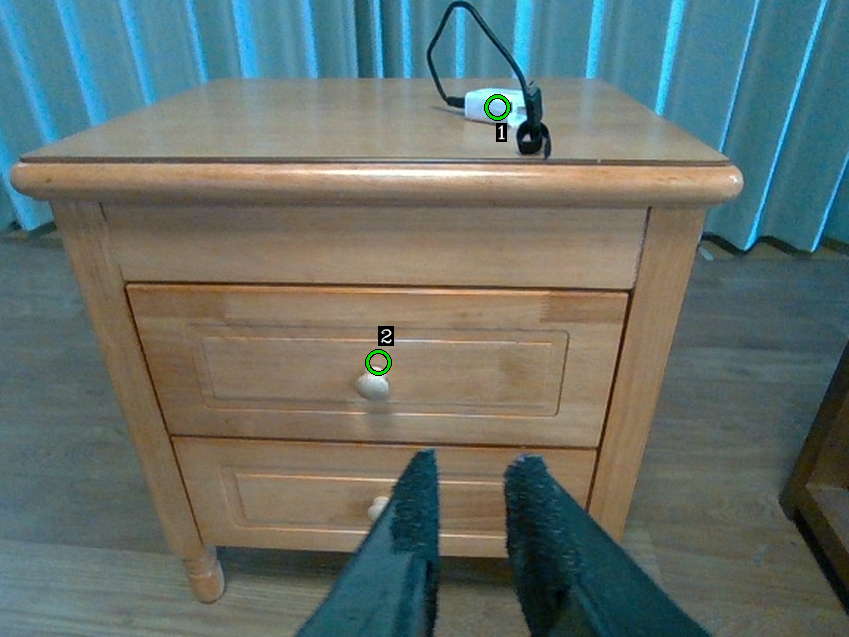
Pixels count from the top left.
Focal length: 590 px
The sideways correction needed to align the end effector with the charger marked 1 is 57 millimetres to the right.
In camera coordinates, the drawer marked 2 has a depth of 461 millimetres.
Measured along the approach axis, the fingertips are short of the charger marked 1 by 422 millimetres.
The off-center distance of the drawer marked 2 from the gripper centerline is 36 millimetres to the left.
